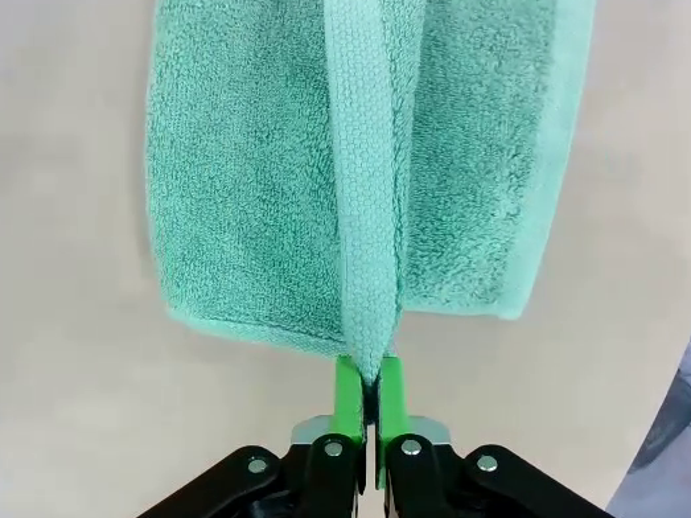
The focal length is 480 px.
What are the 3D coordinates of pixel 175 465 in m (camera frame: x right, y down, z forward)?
(-0.110, 0.132, 0.274)

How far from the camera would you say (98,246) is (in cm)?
21.6

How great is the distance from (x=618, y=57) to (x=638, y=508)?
218.9cm

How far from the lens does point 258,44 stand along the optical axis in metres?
0.173

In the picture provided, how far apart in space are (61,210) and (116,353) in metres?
0.084

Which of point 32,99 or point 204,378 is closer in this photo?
point 32,99

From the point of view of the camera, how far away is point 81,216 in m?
0.210

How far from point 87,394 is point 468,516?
0.243m

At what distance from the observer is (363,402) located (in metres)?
0.134

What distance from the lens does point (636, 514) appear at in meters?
1.634

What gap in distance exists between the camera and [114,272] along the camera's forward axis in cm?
22.1

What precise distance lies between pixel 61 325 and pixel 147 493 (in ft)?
0.452

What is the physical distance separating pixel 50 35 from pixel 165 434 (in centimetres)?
22.9

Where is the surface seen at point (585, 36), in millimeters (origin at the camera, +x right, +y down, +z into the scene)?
(108, -101, 180)

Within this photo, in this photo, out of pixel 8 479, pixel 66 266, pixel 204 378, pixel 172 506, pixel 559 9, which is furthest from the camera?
pixel 8 479

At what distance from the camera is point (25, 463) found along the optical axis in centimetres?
28.0

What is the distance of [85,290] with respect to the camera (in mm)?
225

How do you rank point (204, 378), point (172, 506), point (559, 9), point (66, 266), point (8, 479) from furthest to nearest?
point (8, 479) > point (204, 378) > point (66, 266) > point (559, 9) > point (172, 506)

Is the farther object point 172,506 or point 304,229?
point 304,229

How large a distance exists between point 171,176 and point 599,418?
0.285m

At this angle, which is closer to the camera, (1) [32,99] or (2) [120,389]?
(1) [32,99]

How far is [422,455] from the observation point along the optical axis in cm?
9.6

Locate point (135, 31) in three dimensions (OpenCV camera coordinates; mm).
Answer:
(-92, -99, 178)
